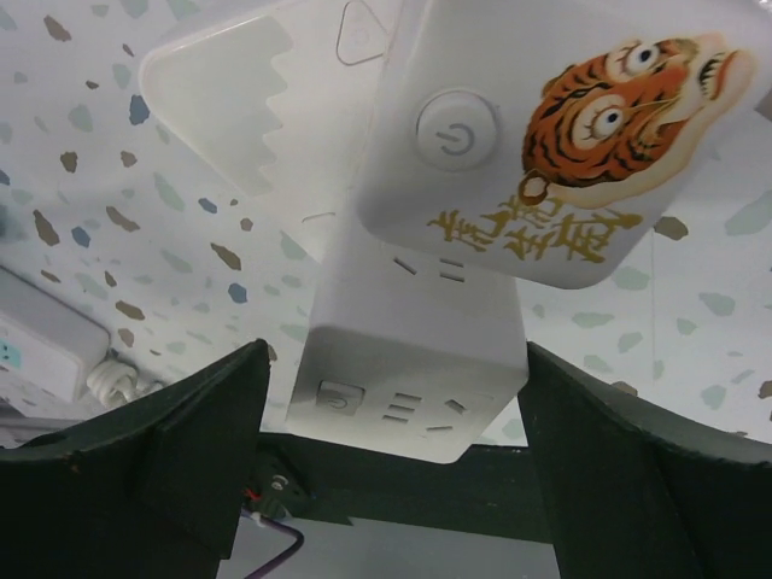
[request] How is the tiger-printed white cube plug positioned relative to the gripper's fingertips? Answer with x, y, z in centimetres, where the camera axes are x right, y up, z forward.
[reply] 2.5, 4.4, -7.5
